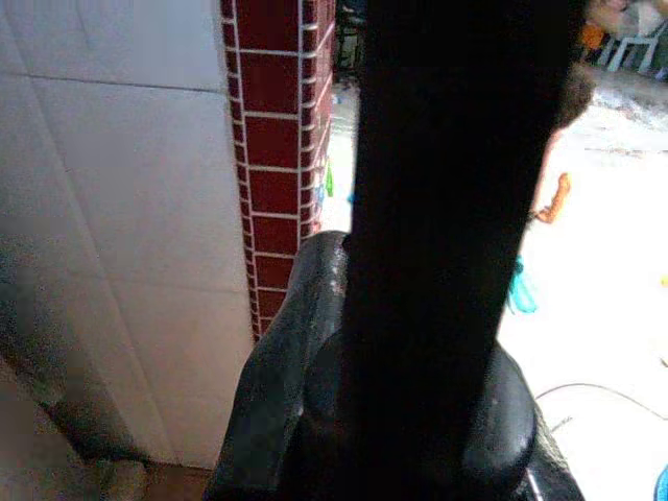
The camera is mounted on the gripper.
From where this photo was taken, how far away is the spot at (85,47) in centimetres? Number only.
34.0

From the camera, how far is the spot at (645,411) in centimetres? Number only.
94.3

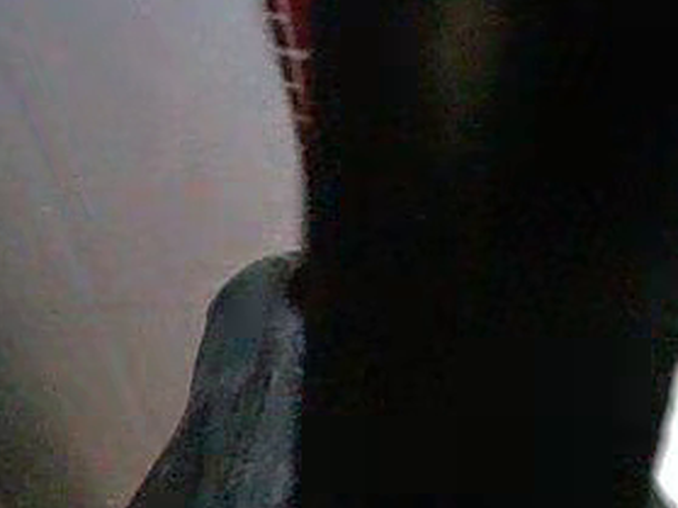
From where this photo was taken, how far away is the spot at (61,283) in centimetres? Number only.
69.1

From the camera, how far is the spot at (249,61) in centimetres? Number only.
54.0

